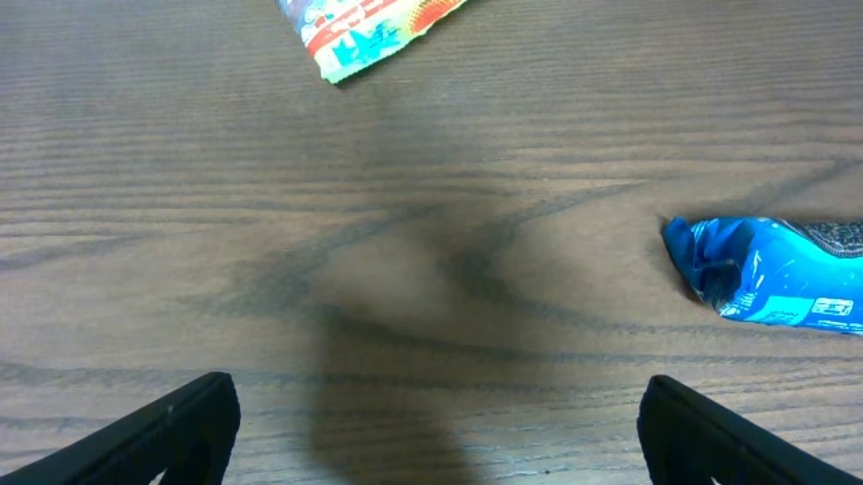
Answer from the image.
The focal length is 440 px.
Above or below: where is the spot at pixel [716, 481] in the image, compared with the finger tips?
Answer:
below
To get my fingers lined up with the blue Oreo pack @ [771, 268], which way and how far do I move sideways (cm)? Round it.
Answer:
right 13 cm
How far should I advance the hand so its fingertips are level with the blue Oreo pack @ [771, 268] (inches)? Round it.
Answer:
3 in
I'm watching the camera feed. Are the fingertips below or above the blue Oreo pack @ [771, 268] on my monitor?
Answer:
below
